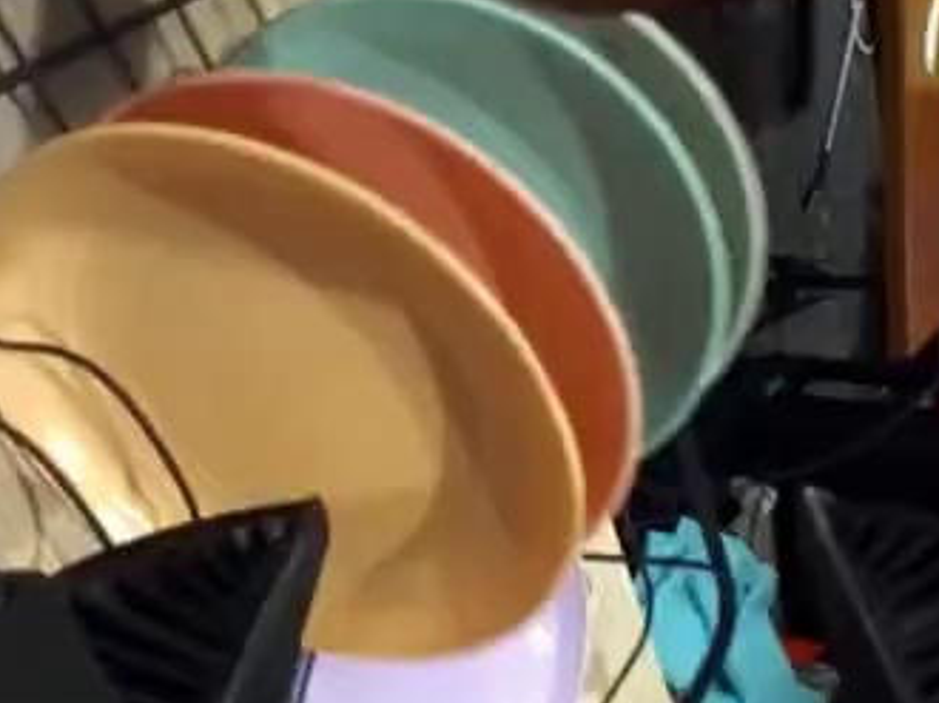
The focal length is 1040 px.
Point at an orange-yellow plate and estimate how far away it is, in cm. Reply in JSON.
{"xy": [328, 368], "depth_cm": 26.9}
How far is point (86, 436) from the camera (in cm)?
31.3
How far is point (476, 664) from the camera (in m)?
0.45
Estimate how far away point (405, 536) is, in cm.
29.9
